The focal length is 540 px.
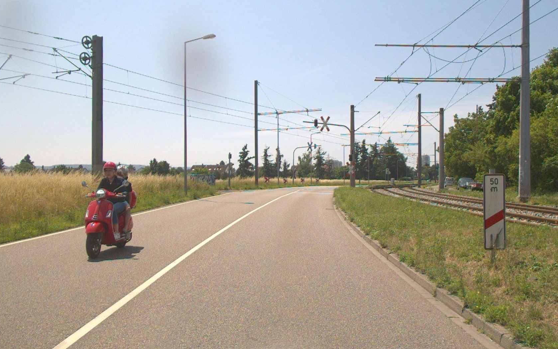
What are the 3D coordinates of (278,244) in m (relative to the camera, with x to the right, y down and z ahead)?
(-0.02, 1.45, 11.70)

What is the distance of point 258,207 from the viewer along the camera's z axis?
918 inches

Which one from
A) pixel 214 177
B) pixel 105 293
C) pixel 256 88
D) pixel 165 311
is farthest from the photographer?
pixel 256 88

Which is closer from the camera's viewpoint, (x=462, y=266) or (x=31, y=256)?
(x=462, y=266)

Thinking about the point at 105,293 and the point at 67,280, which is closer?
the point at 105,293

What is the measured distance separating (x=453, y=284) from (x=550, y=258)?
4.38 ft

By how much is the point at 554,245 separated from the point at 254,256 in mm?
4906

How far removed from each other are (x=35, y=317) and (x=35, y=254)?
15.3 ft

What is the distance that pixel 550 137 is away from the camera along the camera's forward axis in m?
39.7

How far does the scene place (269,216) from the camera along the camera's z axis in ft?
60.4

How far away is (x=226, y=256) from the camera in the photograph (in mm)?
9795

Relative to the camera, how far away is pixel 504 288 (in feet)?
20.3

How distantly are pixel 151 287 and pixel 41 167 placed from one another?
14.5 meters

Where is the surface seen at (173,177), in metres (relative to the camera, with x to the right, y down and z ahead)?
(-8.64, 0.21, 44.19)

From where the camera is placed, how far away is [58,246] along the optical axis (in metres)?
10.7

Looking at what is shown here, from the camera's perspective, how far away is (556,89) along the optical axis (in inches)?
1858

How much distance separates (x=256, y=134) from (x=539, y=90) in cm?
2743

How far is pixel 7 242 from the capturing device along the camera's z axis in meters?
11.5

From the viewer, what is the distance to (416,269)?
822 cm

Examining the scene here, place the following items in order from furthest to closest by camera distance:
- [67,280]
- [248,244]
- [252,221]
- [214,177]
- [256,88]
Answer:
[256,88] > [214,177] > [252,221] > [248,244] > [67,280]

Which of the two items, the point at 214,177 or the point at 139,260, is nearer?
the point at 139,260

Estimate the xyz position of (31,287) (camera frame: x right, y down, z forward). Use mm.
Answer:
(-3221, 1400, 7059)

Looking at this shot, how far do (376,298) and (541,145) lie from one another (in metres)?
40.4
